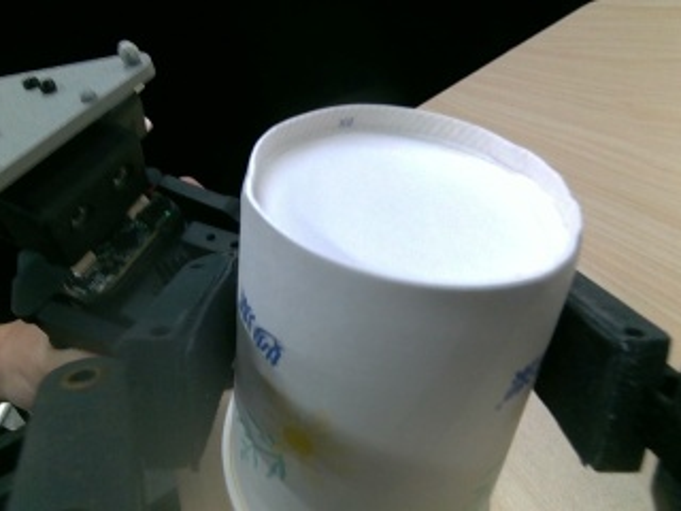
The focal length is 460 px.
(1) Tell me the distance from the camera to the surface at 107,152.
Solution: 13.4 cm.
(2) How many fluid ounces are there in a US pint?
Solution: There are 16 US fluid ounces in a US pint.
(3) Given 10 cm, is the cup located at 392,320 nearer the camera than that? Return a boolean.
Solution: True
(4) The surface at 609,286 or the surface at 358,482: which one is farther away from the camera?
Solution: The surface at 609,286.
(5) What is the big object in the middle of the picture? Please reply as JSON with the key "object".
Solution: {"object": "paper cup"}
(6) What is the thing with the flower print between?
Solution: The black gripper jaws
(7) Could you estimate how far the surface at 641,262 is from the camera?
Solution: 25.9 cm.
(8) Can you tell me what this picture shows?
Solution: A close-up of an upside-down white paper cup with a floral print between black gripper parts, with a light wood-look surface behind it.
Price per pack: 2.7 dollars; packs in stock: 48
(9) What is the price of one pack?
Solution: One pack costs 2.7 dollars.
